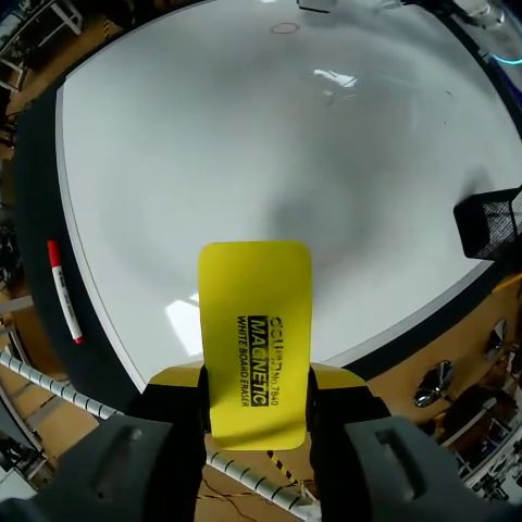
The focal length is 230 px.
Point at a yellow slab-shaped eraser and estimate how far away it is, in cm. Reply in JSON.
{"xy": [256, 285], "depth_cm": 9.2}
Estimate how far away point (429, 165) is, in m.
0.20
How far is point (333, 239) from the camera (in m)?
0.21
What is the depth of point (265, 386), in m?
0.09
